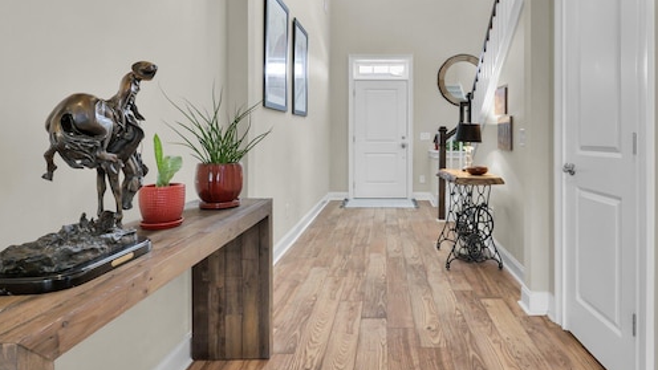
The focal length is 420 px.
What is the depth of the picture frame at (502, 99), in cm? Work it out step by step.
Opposite edges: (501, 85), (501, 116)
Physical span ≈ 24.2 cm
Apparent span = 116 − 85 = 31 px
Distance from the camera = focal length × physical span ÷ apparent span = 420 × 24.2 ÷ 31 = 327.9 cm
